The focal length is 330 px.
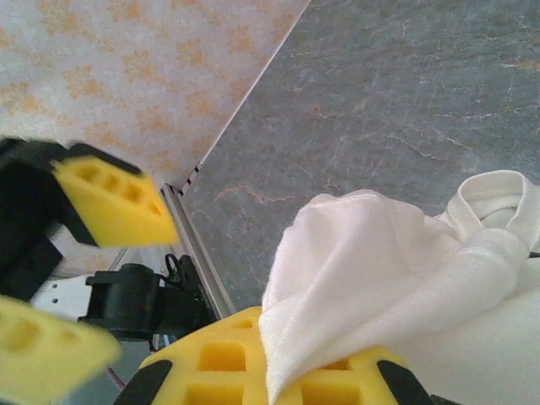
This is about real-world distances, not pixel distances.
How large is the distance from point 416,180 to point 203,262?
33.7cm

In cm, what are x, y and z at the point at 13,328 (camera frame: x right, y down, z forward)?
(-8.8, 4.4, 11.1)

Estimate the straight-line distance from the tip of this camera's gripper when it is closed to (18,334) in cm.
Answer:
8.9

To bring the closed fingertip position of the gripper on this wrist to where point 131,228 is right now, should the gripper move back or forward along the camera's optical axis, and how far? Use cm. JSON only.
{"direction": "forward", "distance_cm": 7.1}

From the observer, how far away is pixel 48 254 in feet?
0.56

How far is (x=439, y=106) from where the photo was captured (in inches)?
12.81

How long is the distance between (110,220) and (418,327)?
0.474 ft

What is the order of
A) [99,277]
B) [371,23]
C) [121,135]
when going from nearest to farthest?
1. [99,277]
2. [371,23]
3. [121,135]

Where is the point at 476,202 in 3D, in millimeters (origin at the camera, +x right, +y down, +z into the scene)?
(151, 2, 243)

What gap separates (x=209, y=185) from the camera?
577mm

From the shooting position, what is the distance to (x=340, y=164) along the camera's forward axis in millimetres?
389

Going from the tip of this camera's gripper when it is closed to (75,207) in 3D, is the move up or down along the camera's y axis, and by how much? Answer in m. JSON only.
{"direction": "up", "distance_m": 0.031}

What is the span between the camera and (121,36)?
52.6 centimetres

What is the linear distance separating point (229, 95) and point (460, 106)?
1.504ft

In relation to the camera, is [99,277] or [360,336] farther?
[99,277]

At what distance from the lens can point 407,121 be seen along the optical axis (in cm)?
34.5

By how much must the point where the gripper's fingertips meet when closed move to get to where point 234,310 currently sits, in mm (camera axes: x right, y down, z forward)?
(-51, 111, 340)

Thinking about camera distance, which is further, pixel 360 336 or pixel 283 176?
pixel 283 176

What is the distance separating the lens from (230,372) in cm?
6.0

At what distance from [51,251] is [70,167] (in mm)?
49

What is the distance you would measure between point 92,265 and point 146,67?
0.44 meters

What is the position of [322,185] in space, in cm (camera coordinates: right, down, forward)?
(5.9, -1.8, 39.8)

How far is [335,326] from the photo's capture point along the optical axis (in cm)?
7.0

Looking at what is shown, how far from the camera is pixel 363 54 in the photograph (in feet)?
1.38

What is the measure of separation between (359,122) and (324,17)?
22.3cm

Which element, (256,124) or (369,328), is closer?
(369,328)

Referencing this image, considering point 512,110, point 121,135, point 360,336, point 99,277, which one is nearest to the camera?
point 360,336
